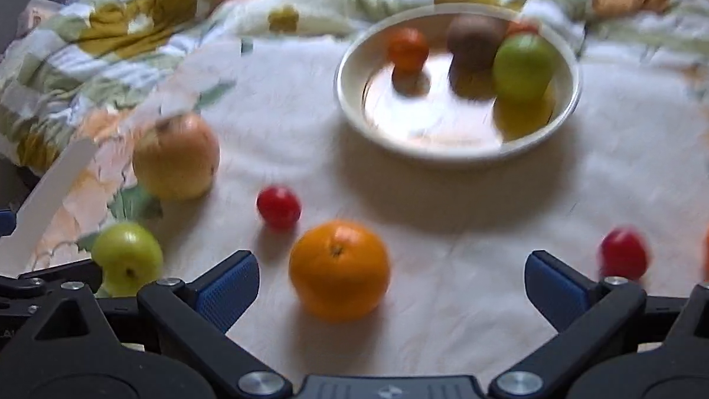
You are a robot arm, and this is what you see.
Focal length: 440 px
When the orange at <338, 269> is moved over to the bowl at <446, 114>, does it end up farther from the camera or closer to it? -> farther
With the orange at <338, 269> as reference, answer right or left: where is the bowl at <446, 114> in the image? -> right
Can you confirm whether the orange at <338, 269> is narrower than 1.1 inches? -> No
